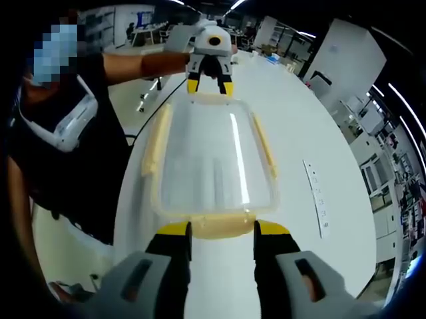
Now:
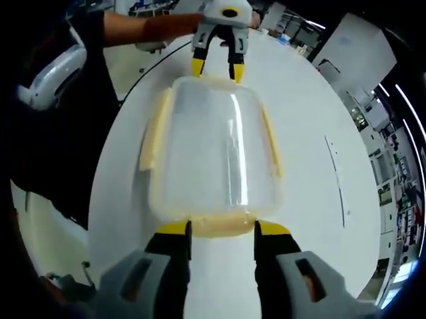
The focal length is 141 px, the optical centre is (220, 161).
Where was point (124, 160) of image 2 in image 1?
[139, 193]
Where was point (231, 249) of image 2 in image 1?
[214, 252]
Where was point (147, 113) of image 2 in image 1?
hidden
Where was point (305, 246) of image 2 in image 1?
hidden
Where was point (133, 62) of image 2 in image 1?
[134, 88]
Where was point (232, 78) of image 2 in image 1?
moved
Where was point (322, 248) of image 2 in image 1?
hidden
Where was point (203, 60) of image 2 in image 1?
moved
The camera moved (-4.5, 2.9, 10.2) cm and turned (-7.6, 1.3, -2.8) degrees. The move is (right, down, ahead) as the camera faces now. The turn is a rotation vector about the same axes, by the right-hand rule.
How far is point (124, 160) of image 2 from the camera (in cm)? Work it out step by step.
Same point in image 1: (139, 193)
Lens distortion: too large to triangulate
Depth ≈ 19.1 cm
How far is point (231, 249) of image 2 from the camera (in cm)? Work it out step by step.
Same point in image 1: (214, 252)
Lens distortion: too large to triangulate
Depth ≈ 17.8 cm
